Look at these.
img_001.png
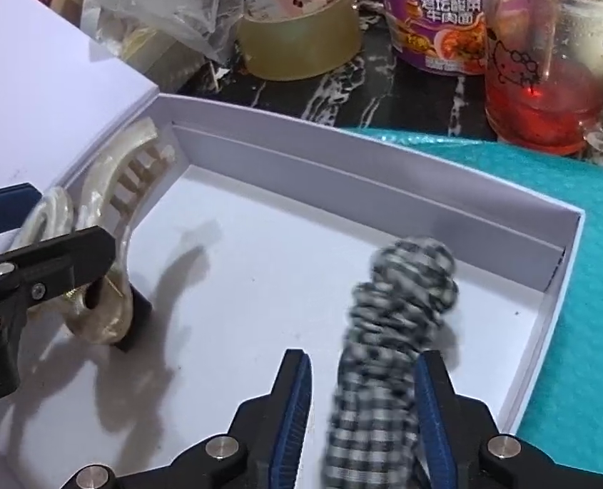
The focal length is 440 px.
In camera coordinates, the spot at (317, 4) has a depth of 29.0 centimetres.
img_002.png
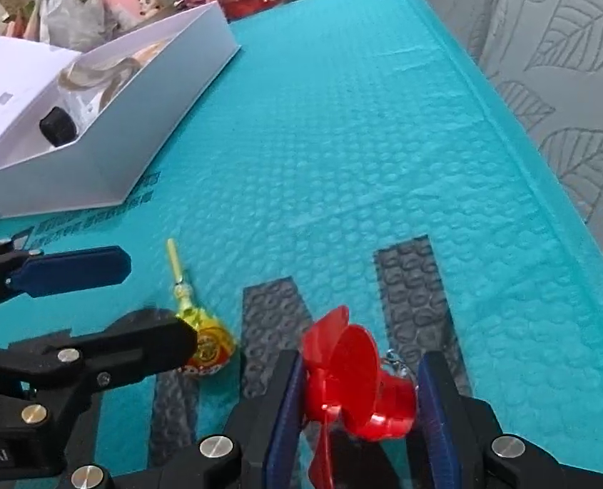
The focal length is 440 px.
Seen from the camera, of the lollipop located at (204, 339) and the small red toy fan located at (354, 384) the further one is the lollipop.
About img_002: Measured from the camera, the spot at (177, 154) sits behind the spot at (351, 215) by 10.6 centimetres.
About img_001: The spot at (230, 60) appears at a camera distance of 36.7 centimetres.
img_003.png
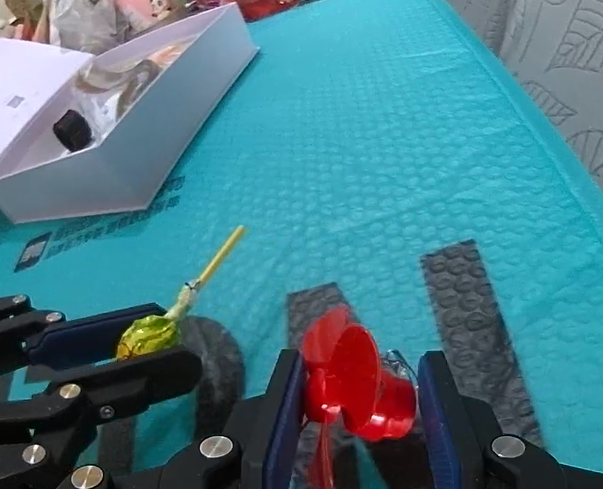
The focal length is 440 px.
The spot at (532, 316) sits 13.9 centimetres from the camera.
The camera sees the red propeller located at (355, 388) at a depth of 9.8 centimetres.
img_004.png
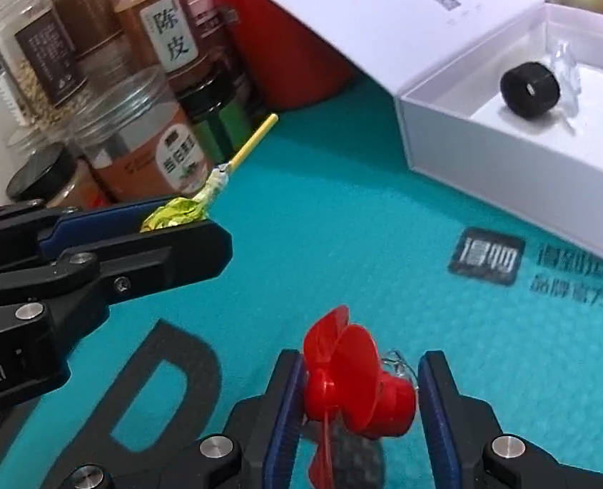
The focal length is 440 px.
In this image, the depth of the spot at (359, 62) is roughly 26.8 centimetres.
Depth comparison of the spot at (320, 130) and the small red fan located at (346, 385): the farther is the spot at (320, 130).
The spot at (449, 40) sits 28.1 centimetres from the camera.
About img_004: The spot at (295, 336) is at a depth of 23.5 centimetres.
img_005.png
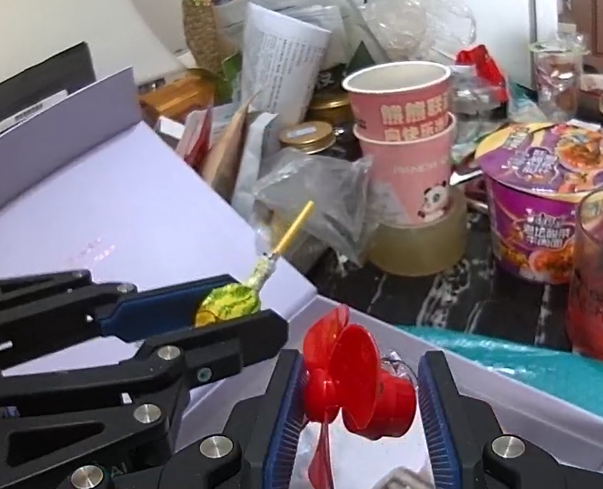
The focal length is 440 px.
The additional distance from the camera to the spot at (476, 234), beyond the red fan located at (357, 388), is 32.3 centimetres.
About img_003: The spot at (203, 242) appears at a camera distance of 24.2 centimetres.
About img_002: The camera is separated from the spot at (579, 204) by 29.2 centimetres.
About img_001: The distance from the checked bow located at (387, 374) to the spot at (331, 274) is 6.8 centimetres.
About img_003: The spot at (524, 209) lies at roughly 16.8 centimetres from the camera.
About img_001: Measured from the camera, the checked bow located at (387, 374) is 13.9 centimetres away.
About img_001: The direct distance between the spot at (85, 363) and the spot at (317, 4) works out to 27.9 centimetres.
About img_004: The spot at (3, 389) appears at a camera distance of 7.3 centimetres.
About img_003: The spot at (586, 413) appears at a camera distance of 10.7 centimetres.
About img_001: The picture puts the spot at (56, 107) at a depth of 20.8 centimetres.
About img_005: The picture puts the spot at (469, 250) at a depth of 40.5 centimetres.
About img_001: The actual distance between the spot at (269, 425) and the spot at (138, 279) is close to 16.1 centimetres.
